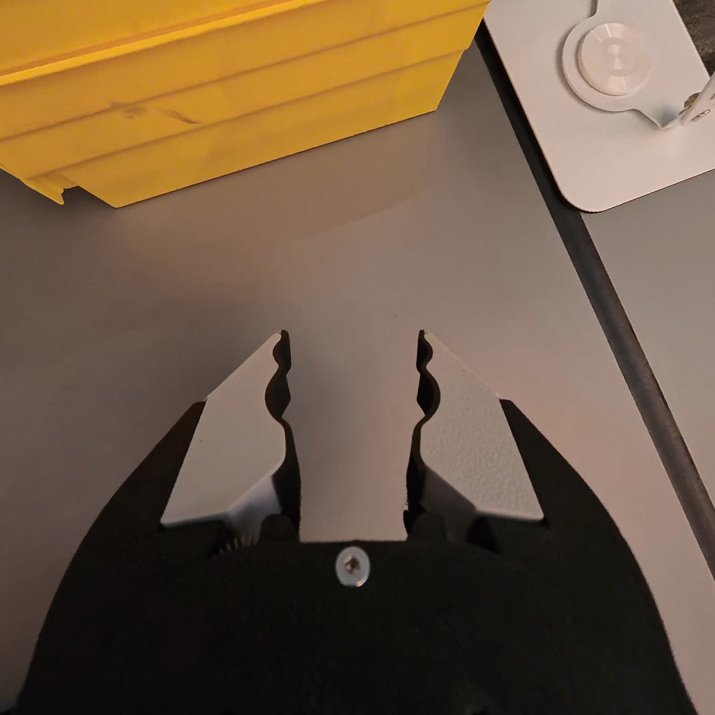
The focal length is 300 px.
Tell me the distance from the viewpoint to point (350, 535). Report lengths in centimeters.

21.7 cm.

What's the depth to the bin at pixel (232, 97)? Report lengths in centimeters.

16.9 cm.

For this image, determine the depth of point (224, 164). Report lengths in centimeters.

22.0 cm.

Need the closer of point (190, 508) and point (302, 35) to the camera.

Point (190, 508).

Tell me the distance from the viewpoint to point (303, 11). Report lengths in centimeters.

14.0 cm.

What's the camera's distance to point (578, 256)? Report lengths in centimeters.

24.4 cm.

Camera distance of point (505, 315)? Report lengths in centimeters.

23.7 cm.

